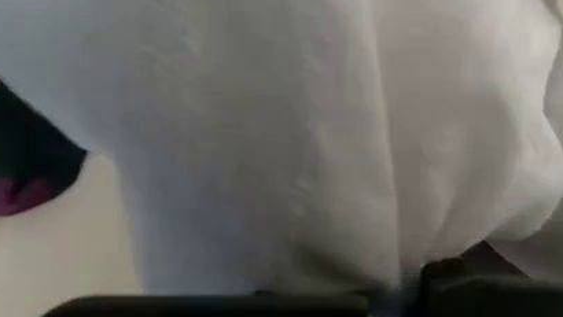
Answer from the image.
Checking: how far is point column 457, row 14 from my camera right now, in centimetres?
8.4 centimetres, roughly.
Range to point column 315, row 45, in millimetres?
Somewhere near 74 millimetres.
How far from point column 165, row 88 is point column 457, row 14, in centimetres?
Around 5.8 centimetres, point to point.
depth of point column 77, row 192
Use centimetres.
It's roughly 32.5 centimetres from the lens.
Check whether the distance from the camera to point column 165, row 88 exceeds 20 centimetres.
No.
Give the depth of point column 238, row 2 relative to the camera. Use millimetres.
I'd estimate 74 millimetres.
